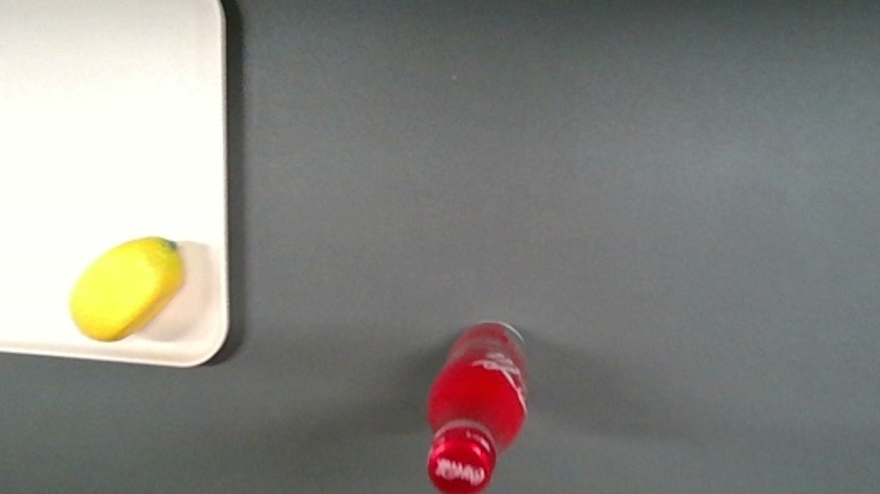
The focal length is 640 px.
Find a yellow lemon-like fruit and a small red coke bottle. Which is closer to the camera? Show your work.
Yellow lemon-like fruit: pixel (137, 276), depth ≈ 41.2 cm
Small red coke bottle: pixel (476, 405), depth ≈ 30.2 cm
Compare the depths: 30.2 < 41.2
Closer to the camera: small red coke bottle
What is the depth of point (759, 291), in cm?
42.0
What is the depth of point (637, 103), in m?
0.406
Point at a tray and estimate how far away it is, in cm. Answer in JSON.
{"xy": [74, 107], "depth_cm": 43.8}
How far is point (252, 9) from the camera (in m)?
0.416
